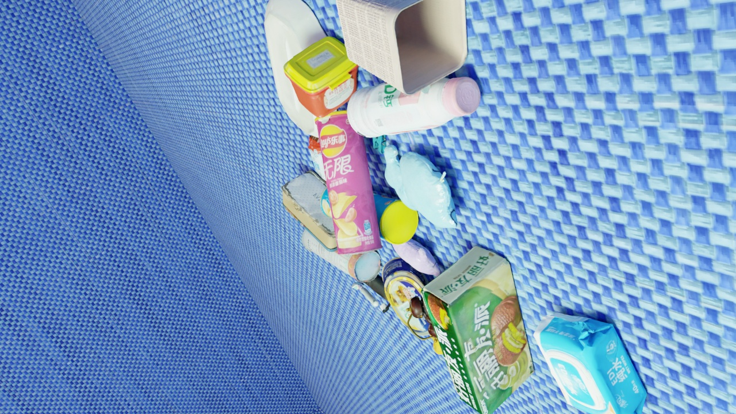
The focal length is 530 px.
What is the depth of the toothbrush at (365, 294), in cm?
117.2
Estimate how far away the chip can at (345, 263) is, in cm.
114.2
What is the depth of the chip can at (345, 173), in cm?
79.8
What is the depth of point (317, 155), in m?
0.989
